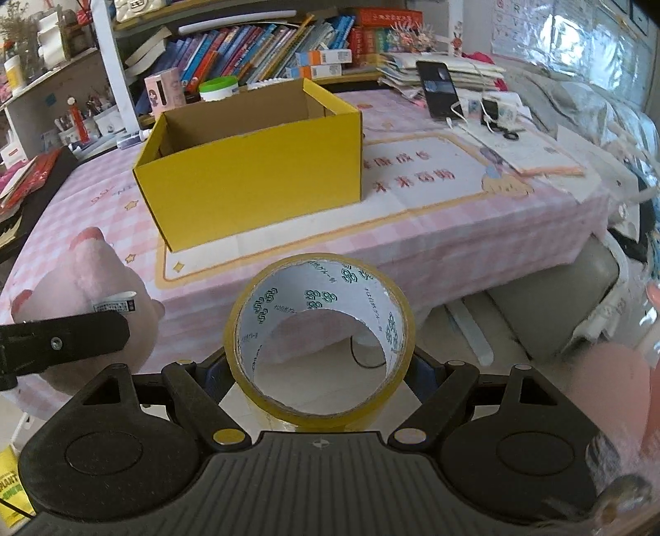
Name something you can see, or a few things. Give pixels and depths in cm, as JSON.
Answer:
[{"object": "tape roll", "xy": [322, 337], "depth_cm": 40.6}, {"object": "glossy printed mat", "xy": [433, 181], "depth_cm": 40.9}]

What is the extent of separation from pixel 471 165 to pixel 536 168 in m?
0.133

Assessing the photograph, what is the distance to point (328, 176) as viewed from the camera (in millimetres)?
337

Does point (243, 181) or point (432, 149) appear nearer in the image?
point (243, 181)

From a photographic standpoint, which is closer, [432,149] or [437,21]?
[432,149]

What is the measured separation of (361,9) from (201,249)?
862mm

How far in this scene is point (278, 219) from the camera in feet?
1.175

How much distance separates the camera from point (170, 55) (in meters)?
0.602

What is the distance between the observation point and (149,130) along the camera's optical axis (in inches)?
25.05

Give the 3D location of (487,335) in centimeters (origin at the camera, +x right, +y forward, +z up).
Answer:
(63.6, 101.9, -23.2)

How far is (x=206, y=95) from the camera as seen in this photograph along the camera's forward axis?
23.06 inches

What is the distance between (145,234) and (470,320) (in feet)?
3.570

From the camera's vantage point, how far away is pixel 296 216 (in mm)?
364

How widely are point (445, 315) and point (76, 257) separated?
117.1 centimetres

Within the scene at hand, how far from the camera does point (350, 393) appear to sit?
92.8cm

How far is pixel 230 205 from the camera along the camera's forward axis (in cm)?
32.4

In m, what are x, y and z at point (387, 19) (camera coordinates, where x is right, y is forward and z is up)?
(0.209, 0.679, 0.771)

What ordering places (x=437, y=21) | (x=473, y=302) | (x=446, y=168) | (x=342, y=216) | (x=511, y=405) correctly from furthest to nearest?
(x=473, y=302) > (x=437, y=21) > (x=446, y=168) > (x=342, y=216) > (x=511, y=405)
